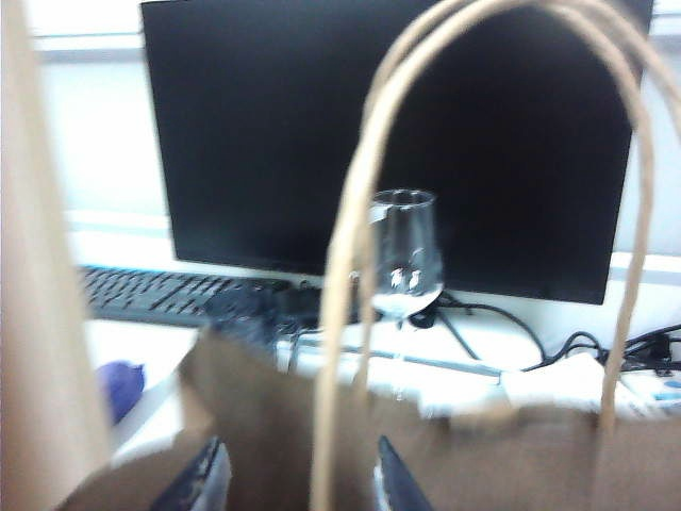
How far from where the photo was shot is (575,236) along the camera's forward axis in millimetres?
500

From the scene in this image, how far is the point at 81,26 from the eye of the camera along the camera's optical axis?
690 millimetres

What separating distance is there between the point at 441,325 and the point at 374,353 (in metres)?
0.113

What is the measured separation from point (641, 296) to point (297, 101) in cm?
48.3

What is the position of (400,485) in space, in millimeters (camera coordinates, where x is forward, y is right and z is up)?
(81, 9, -38)

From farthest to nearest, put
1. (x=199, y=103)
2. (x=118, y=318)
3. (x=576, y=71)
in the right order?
1. (x=118, y=318)
2. (x=199, y=103)
3. (x=576, y=71)

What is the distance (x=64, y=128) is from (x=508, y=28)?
0.695 meters

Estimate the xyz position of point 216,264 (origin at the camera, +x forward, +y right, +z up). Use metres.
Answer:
(0.644, -0.173, -0.014)

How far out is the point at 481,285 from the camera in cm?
55.0

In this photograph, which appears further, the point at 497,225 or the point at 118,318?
the point at 118,318

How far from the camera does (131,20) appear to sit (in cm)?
66.3

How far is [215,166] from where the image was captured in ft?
1.916

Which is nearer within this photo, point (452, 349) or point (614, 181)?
point (614, 181)

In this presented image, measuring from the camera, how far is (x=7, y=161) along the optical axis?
0.157 meters

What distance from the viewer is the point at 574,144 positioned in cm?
46.5

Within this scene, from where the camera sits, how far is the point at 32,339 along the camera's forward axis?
0.564ft

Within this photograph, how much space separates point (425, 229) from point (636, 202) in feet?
1.078
